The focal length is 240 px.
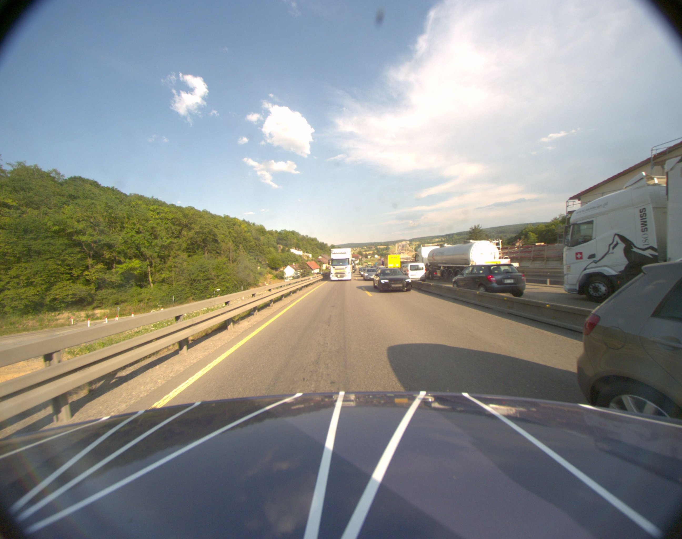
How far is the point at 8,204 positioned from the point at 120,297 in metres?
22.4

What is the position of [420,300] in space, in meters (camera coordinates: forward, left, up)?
(11.31, -3.69, -1.33)

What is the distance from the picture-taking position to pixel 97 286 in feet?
159

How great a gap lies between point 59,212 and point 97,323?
1017 inches

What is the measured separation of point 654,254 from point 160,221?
7277 centimetres

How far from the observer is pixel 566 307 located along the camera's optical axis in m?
2.30

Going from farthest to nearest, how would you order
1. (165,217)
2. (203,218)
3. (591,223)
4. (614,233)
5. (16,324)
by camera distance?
(203,218), (165,217), (16,324), (591,223), (614,233)

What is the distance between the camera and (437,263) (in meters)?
23.4

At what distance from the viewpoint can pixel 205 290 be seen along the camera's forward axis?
62599 mm

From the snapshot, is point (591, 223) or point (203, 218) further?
point (203, 218)

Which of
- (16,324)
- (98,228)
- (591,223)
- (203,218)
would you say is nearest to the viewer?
(591,223)

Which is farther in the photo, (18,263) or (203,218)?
(203,218)

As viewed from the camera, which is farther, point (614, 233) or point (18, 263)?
point (18, 263)

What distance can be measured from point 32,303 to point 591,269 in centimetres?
7285

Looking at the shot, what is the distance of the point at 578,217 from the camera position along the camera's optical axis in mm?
8759

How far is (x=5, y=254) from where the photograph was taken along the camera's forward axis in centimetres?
4205

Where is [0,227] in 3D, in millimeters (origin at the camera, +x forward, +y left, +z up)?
(42177, 60187, 7917)

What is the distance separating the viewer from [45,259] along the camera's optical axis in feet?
137

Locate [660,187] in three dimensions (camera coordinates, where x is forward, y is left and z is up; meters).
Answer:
(7.42, -9.87, 2.62)

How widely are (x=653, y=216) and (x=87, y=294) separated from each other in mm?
67298

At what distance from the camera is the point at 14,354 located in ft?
88.0

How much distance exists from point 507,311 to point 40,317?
68515mm

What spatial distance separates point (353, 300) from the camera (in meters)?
12.1
